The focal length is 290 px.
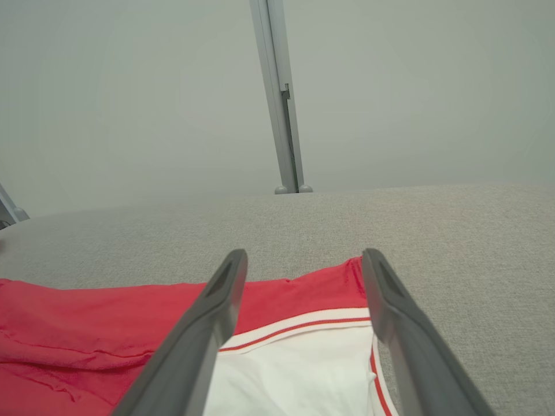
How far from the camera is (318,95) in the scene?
0.70 m

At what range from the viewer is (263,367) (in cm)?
19.6

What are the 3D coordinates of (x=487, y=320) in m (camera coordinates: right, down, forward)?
(0.168, 0.090, 0.209)

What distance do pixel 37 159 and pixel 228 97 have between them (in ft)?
2.20

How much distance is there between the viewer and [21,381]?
225 millimetres

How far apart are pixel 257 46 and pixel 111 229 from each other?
500 millimetres

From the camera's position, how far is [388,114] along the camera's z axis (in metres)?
0.69

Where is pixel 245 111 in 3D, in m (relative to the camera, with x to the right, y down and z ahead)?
(-0.079, -0.243, 0.754)

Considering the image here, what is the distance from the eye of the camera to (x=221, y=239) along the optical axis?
372mm

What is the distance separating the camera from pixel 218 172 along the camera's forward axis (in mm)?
855

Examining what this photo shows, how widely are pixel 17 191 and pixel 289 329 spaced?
1231mm

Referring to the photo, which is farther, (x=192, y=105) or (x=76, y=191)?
(x=76, y=191)

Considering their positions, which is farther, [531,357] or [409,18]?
[409,18]

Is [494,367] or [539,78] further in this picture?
[539,78]

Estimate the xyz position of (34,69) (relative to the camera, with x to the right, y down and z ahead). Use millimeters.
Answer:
(-637, -364, 801)

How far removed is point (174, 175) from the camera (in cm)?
88.8

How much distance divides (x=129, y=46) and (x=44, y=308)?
67.3 cm

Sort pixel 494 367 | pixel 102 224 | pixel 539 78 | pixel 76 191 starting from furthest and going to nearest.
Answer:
pixel 76 191, pixel 539 78, pixel 102 224, pixel 494 367

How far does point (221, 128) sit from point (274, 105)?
0.16 meters

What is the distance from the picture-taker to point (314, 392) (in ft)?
0.56

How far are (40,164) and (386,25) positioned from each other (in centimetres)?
106.6

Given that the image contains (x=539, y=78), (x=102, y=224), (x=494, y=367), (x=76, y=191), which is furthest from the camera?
(x=76, y=191)

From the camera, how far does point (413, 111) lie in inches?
26.42
